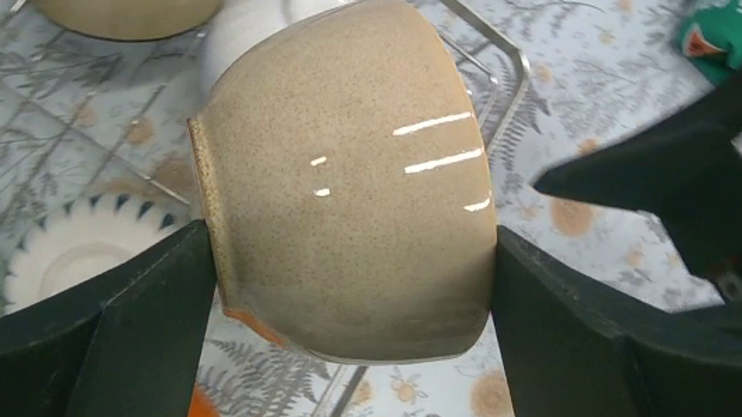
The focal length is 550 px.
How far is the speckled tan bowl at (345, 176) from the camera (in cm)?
13.2
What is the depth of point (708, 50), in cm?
49.3
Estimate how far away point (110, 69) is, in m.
0.382
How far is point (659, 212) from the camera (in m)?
0.275
